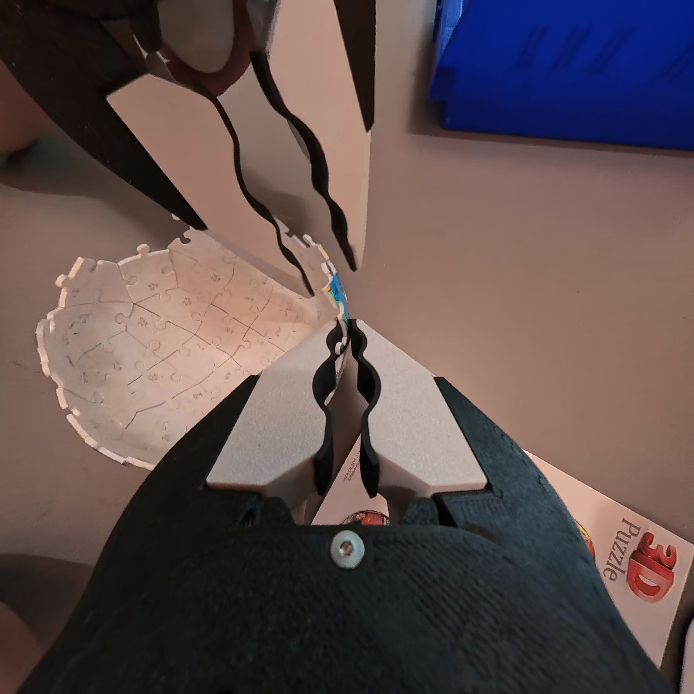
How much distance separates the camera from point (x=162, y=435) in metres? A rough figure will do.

0.15 meters.

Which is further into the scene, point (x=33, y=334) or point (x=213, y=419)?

Point (x=33, y=334).

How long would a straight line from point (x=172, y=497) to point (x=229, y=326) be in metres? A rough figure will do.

0.15 meters.

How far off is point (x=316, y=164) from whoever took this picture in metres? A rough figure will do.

0.12 meters.

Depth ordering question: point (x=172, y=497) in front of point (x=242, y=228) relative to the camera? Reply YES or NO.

YES.

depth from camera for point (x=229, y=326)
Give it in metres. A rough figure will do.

0.20 meters.

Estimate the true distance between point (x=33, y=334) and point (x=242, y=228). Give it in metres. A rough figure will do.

0.23 meters.

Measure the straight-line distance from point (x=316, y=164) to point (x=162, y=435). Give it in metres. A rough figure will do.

0.15 meters.

